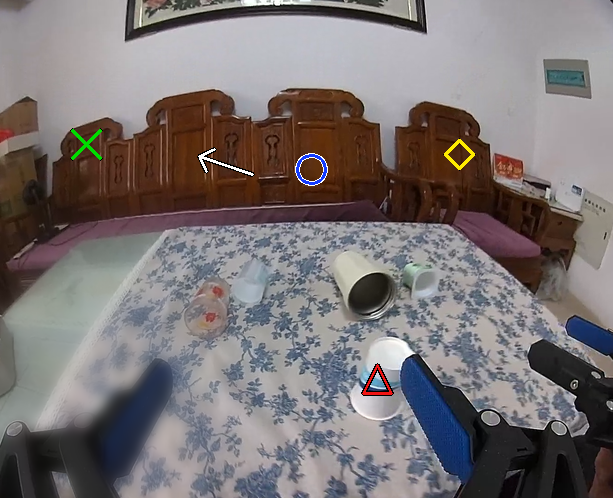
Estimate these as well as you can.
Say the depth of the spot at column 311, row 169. 4.9 ft
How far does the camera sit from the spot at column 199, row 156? 4.7 ft
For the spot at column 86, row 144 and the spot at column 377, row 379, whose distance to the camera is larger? the spot at column 86, row 144
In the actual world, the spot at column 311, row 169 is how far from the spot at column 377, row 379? 4.4 ft
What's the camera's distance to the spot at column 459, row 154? 5.0 ft
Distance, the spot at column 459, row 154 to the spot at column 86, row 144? 7.7 ft
